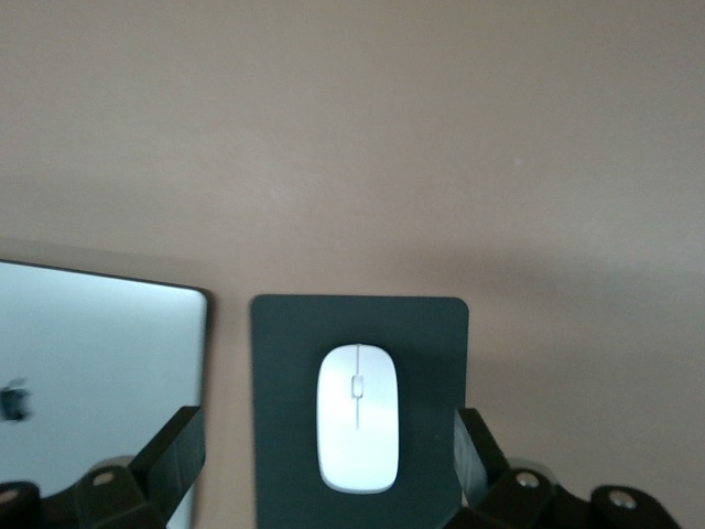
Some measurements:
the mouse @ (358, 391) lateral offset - 1.2 cm right
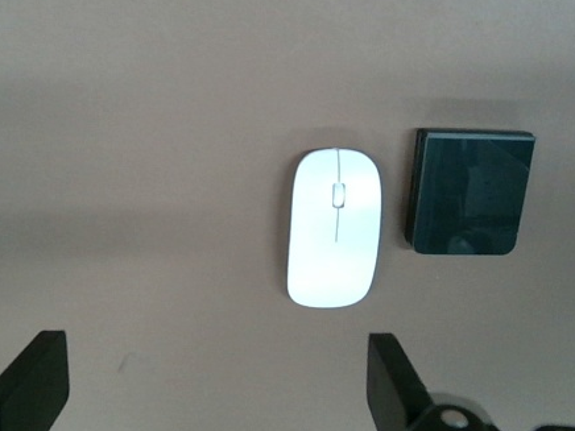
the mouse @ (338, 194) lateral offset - 6.5 cm right
